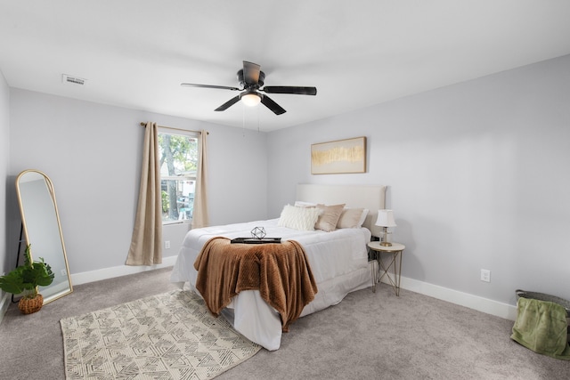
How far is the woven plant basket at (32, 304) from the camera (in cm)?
271.1
